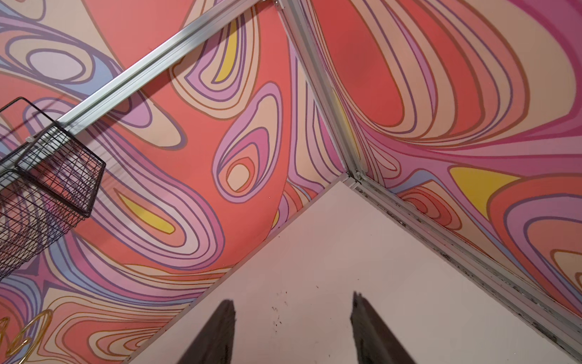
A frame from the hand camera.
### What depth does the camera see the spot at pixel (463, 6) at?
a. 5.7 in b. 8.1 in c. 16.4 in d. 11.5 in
b. 8.1 in

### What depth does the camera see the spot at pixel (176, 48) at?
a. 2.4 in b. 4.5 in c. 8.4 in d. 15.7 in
d. 15.7 in

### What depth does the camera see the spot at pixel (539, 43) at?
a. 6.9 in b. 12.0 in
a. 6.9 in

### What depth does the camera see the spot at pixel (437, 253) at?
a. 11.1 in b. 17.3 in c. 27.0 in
b. 17.3 in

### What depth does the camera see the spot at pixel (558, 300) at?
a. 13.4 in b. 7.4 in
a. 13.4 in

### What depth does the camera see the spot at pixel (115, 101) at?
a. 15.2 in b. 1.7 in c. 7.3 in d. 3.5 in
a. 15.2 in

